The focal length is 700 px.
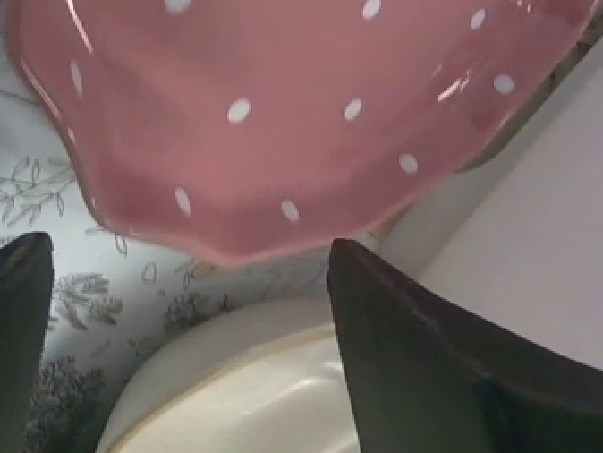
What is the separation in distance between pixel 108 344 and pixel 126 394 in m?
0.021

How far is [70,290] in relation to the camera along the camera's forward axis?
7.61 inches

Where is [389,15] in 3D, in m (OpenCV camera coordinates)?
(0.024, -0.057, 0.191)

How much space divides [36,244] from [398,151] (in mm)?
132

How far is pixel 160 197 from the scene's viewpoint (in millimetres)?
168

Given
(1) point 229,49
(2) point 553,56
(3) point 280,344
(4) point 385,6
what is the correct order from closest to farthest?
(1) point 229,49 < (4) point 385,6 < (3) point 280,344 < (2) point 553,56

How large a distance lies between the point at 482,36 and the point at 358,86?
0.161ft

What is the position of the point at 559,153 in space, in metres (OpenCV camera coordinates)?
(0.088, -0.026, 0.255)

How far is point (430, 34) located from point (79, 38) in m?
0.114

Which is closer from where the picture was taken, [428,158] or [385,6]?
[385,6]

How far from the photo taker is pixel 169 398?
194 millimetres

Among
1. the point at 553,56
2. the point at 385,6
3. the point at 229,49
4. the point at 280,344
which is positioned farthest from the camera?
the point at 553,56

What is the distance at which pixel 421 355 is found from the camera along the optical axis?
0.093 m

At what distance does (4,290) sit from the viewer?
107 mm

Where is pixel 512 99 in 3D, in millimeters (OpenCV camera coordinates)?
(68, -42, 237)

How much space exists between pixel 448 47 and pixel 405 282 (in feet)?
0.398

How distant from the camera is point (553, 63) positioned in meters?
0.234

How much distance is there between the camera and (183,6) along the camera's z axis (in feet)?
0.476

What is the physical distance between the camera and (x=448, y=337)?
9.4 cm

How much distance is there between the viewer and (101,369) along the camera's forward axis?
0.227m

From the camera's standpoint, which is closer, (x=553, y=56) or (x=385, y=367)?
(x=385, y=367)

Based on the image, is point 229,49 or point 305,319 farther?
point 305,319

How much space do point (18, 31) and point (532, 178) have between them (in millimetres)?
192
